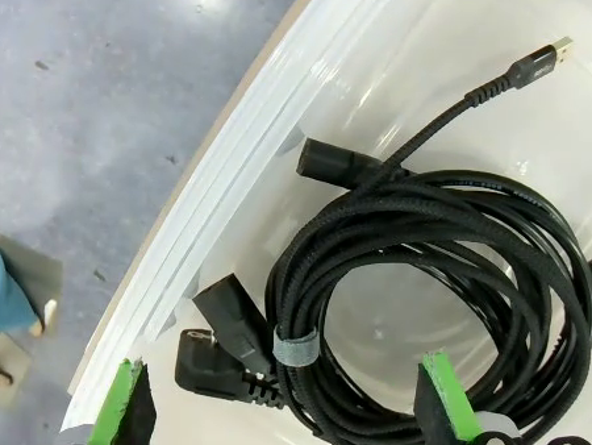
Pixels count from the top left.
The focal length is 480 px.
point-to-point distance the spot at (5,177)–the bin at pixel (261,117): 141 cm.
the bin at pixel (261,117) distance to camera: 12 cm.
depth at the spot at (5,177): 124 cm.
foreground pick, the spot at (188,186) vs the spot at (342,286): The spot at (188,186).
